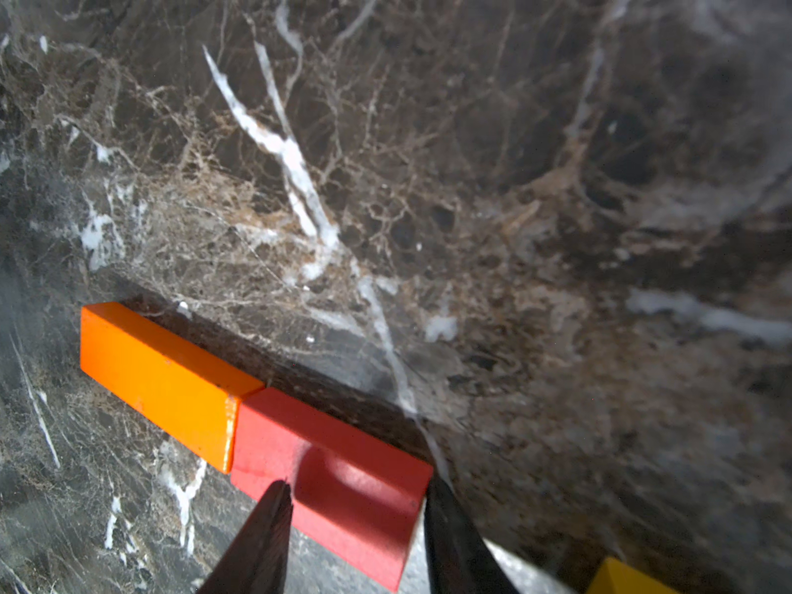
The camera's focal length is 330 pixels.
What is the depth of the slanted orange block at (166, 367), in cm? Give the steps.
Physical size ≈ 3.2 cm
Edges: (142, 413), (183, 339)
Size in the image = sqrt((183 - 142)^2 + (413 - 339)^2) = 85 px
Distance = focal length * physical size / size in the image = 330 * 3.2 / 85 = 12.4 cm
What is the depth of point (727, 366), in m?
0.07
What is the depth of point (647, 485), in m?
0.07
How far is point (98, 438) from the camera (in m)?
0.18
